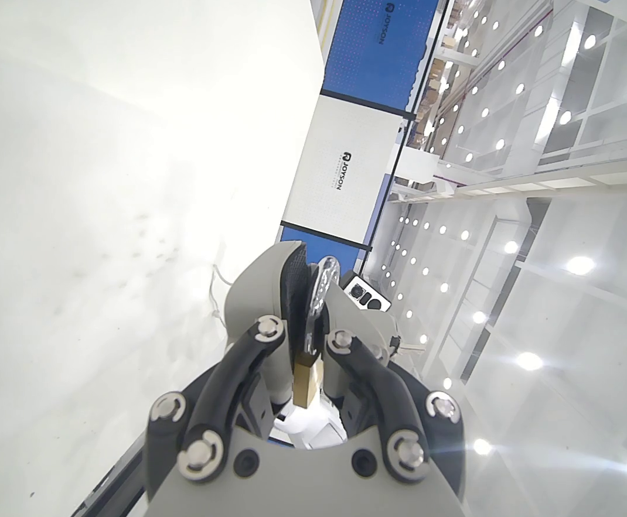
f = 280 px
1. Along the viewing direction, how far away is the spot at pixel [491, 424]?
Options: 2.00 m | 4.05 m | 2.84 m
4.05 m
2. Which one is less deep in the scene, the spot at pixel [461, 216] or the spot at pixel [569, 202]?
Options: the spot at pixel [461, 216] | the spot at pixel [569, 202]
the spot at pixel [569, 202]
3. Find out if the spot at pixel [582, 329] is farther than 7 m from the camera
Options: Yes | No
No
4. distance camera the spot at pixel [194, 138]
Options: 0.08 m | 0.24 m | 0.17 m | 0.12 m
0.24 m
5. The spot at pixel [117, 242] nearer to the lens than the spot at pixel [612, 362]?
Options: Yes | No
Yes
